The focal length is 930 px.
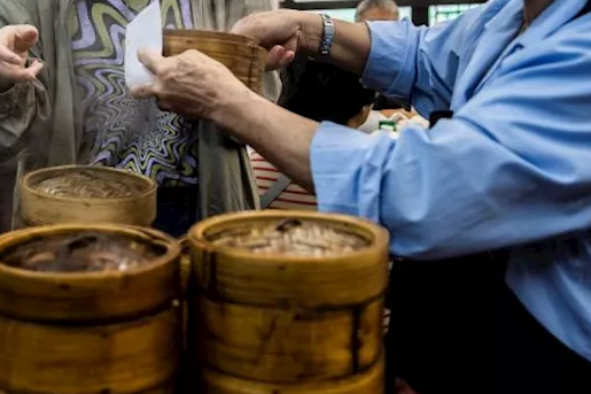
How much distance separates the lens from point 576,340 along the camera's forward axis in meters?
1.48

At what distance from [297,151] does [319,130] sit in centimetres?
5

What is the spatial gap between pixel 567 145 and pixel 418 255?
256mm

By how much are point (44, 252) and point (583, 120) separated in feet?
2.52

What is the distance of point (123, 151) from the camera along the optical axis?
7.06ft

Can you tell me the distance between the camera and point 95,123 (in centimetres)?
215

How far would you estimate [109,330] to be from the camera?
104 centimetres

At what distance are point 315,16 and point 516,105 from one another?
0.86 metres

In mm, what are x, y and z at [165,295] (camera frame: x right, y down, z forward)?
(-154, 117, 1105)

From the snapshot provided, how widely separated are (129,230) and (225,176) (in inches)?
37.1

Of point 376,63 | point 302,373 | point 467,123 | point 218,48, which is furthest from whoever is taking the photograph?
point 376,63

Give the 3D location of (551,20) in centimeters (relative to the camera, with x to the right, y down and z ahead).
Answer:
(40, -28, 155)

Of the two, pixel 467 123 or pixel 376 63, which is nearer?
pixel 467 123

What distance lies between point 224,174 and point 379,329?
41.5 inches

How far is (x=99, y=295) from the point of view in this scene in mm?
1022

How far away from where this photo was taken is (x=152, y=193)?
1578mm

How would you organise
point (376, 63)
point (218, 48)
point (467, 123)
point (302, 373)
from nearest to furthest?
point (302, 373), point (467, 123), point (218, 48), point (376, 63)

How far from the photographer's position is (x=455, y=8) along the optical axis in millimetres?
9592

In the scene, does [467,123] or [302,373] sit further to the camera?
[467,123]

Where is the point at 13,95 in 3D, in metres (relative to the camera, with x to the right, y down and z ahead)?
(-0.62, -0.22, 1.99)

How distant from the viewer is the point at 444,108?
85.5 inches

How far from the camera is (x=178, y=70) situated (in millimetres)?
1596
